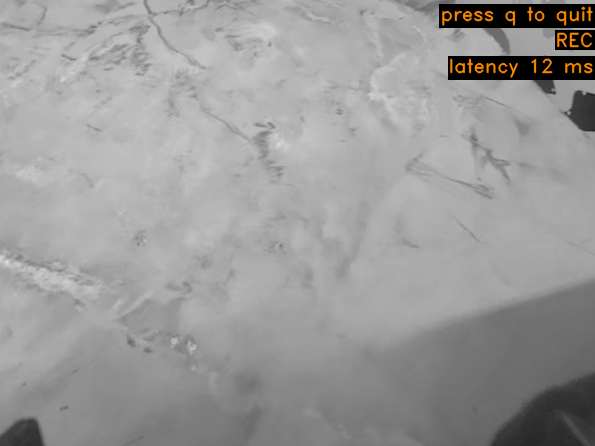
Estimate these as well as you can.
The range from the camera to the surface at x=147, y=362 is 17.2 centimeters.
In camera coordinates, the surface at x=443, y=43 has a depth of 29.7 centimeters.
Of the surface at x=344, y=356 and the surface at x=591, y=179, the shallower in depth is the surface at x=344, y=356.
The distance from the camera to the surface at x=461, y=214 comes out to 22.1 centimeters.
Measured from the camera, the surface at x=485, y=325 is 19.2 centimeters away.
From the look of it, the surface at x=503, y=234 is 21.7 centimeters from the camera.
